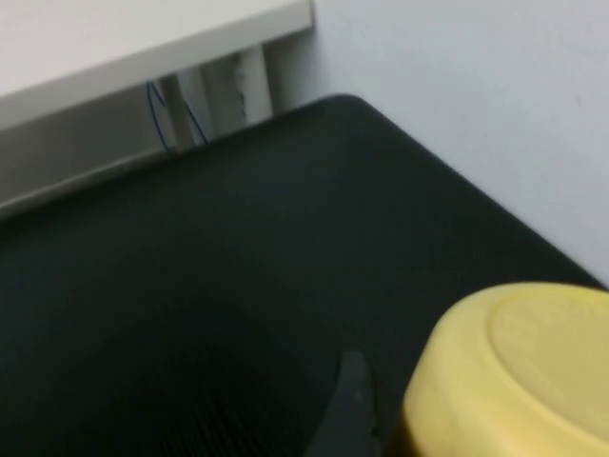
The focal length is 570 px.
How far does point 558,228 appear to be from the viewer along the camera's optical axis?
1.440 ft

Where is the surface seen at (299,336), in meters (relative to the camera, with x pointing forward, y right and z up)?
(0.392, 0.001, -0.069)

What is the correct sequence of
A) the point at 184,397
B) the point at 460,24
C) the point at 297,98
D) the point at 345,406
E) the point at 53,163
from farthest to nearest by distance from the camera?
1. the point at 53,163
2. the point at 297,98
3. the point at 460,24
4. the point at 184,397
5. the point at 345,406

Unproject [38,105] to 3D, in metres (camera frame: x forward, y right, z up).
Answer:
(0.561, -0.250, 0.126)

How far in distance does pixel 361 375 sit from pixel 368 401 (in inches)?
0.41

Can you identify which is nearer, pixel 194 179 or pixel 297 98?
pixel 194 179

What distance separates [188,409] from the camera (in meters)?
0.363

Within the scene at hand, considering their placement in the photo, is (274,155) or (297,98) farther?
(297,98)

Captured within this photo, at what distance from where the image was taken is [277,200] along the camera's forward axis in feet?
1.629

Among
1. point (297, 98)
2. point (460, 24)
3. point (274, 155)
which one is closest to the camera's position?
point (460, 24)

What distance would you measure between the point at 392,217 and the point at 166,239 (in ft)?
0.611

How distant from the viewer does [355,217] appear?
0.469m

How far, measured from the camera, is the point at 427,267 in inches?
16.60

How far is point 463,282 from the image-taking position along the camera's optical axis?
41.1 centimetres

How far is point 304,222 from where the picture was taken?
47.2 cm

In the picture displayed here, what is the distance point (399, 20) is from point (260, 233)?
227mm

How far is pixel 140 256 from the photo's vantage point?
46.1 cm

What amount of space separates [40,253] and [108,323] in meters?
0.108

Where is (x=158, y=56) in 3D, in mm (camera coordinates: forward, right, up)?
(595, -143, 185)

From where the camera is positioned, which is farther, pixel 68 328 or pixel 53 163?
pixel 53 163

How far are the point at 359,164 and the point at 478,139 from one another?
0.341 feet

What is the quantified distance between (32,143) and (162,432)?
47.23 inches

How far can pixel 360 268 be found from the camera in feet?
1.400
